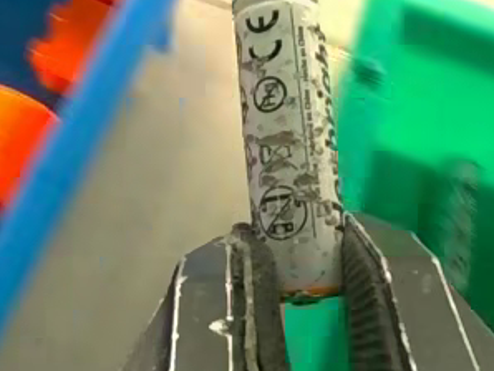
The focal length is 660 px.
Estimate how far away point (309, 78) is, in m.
0.10
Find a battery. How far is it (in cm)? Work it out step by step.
Pixel: (285, 77)
Edges: (244, 147), (333, 138)
Size in pixels = √((333 − 244)² + (147 − 138)²) = 89 px
Actual size ≈ 1.3 cm
Distance = focal length × actual size / size in pixels = 660 × 1.3 / 89 = 9.6 cm
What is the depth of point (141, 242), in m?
0.21
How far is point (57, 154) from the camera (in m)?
0.16
